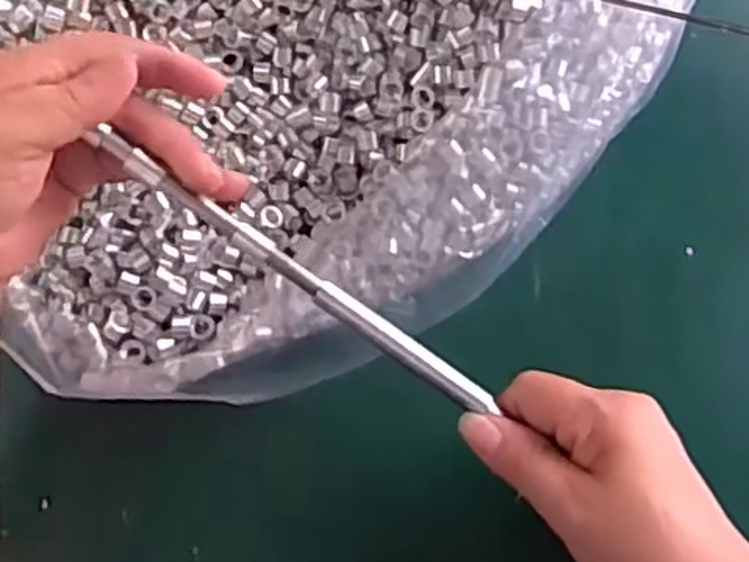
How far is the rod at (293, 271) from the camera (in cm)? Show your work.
Edges: (91, 133), (498, 414)
Real span ~ 20.8 cm
Span in the image = sqrt((498 - 91)**2 + (414 - 133)**2) = 495 px
Focal length ~ 900 px
Depth = focal length * real span / span in the image = 900 * 20.8 / 495 = 37.8 cm
